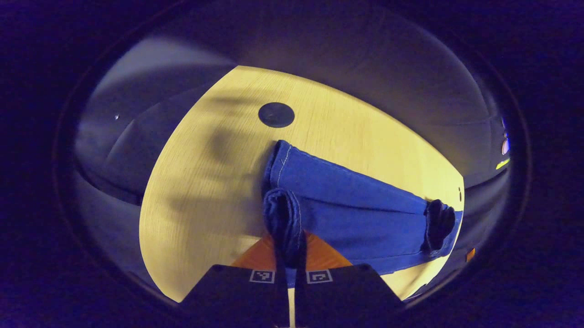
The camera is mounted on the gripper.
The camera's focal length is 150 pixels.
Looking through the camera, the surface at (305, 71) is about 21.1 cm away.
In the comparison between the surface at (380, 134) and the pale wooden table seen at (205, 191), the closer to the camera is the pale wooden table seen at (205, 191).
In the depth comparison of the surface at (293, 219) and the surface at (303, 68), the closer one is the surface at (293, 219).
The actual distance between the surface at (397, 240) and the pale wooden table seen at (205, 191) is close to 28.4 cm.
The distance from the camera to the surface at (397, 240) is 15.5 cm.
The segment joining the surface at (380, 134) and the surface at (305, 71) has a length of 19.3 cm.
